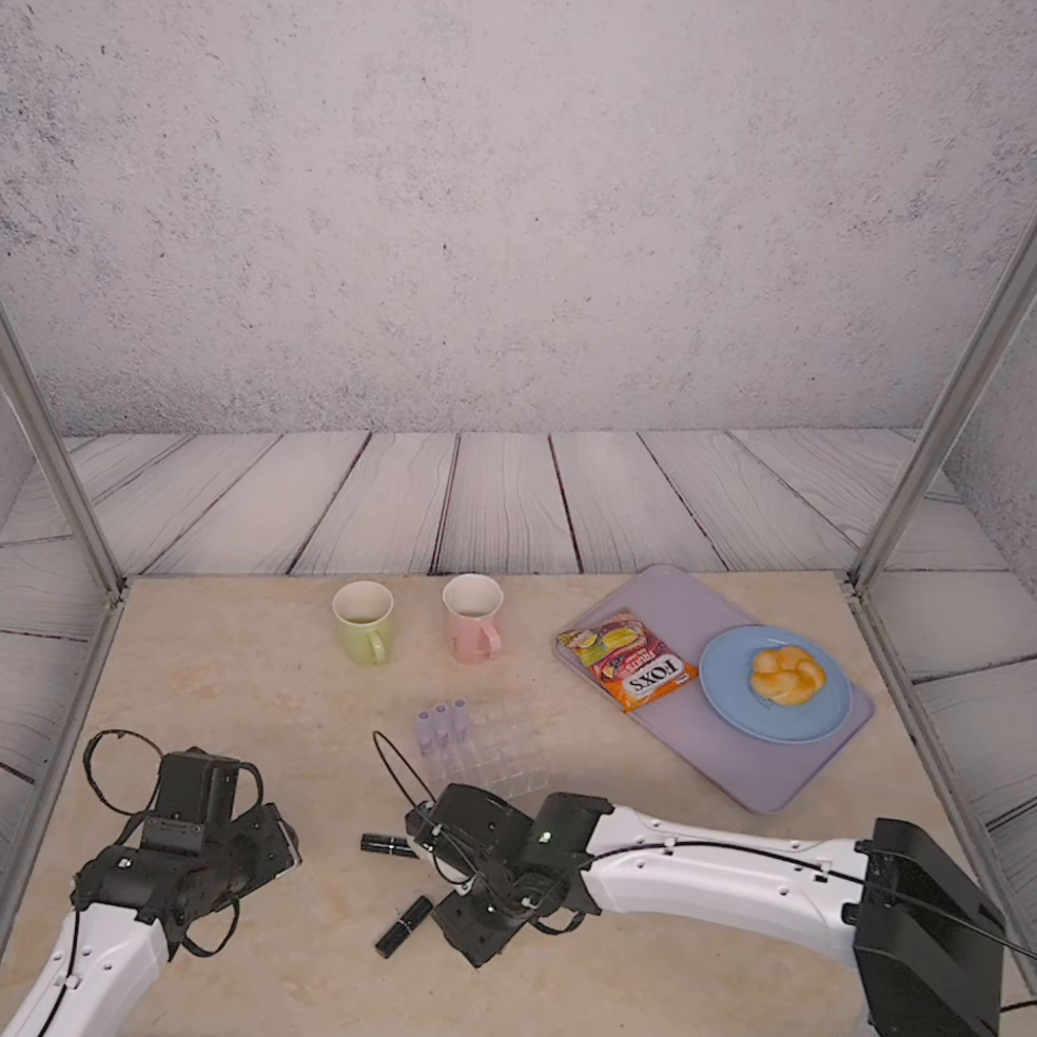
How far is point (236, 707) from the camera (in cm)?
109.2
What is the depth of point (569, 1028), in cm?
82.1
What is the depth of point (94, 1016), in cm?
48.3
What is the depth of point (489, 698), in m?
1.08
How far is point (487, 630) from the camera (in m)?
1.05
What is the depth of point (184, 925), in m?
0.58
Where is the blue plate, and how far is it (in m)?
(724, 676), 1.088 m
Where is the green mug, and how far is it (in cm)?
(363, 608), 108.3 cm
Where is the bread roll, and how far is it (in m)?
(787, 677), 1.065 m
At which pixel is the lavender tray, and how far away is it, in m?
(690, 614), 1.187 m
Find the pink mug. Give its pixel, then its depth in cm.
(472, 602), 108.0 cm
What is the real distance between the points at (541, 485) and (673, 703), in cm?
35.9
